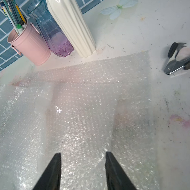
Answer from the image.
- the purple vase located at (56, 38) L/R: Left
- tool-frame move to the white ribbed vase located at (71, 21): 22 mm to the left, then 104 mm up, then 230 mm forward
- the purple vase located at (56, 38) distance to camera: 341 mm
